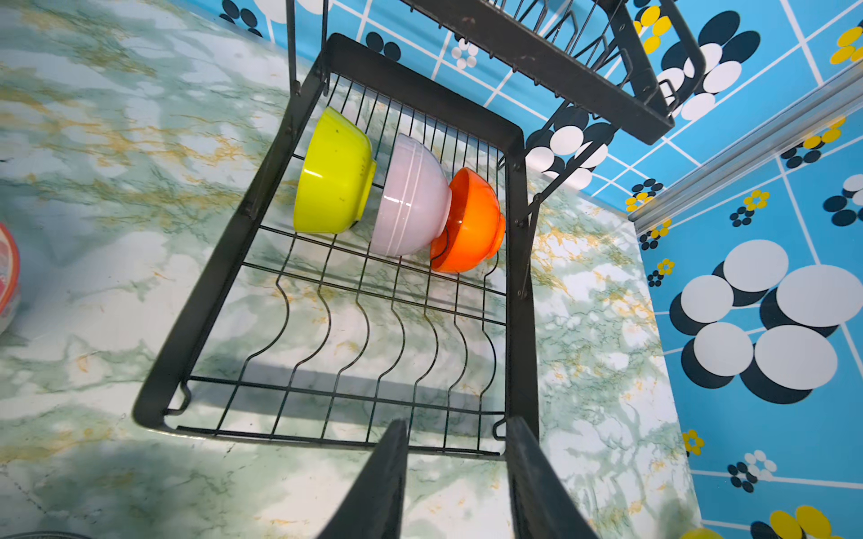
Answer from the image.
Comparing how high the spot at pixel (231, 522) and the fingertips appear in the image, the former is lower.
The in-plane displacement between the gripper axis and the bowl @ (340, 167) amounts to 9.3 centimeters to the left and 4.3 centimeters up.
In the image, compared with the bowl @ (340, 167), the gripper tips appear lower.
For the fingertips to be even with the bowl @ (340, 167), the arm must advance 19.6 centimeters.
